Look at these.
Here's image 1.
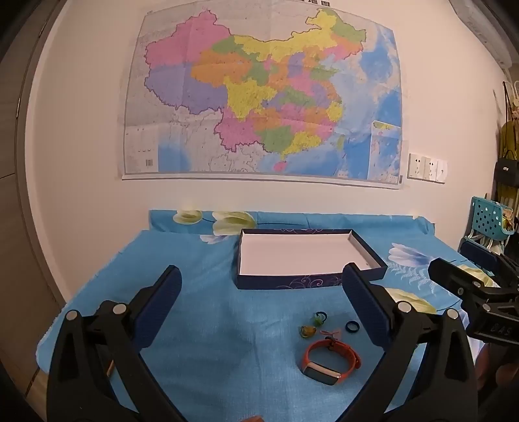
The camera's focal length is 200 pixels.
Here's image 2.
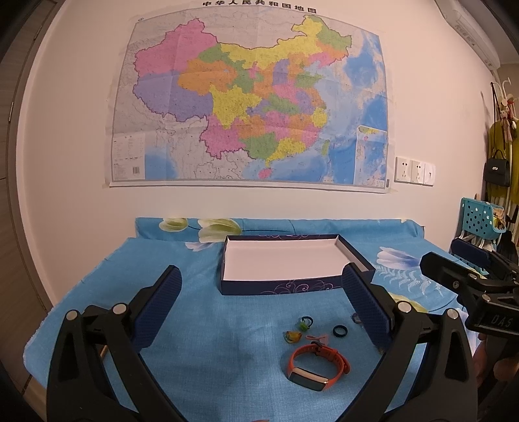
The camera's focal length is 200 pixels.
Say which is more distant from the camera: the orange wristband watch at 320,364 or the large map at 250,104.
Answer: large map
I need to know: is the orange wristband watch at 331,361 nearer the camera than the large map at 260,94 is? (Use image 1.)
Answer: yes
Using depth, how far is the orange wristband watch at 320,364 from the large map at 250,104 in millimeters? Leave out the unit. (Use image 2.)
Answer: 570
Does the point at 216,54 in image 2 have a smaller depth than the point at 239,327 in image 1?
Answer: no
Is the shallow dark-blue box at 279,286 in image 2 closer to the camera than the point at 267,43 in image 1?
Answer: yes
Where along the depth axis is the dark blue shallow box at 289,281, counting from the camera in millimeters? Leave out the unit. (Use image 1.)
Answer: 320
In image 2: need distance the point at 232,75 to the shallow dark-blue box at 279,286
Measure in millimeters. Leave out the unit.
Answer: 529
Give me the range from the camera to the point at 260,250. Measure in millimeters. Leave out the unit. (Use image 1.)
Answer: 447
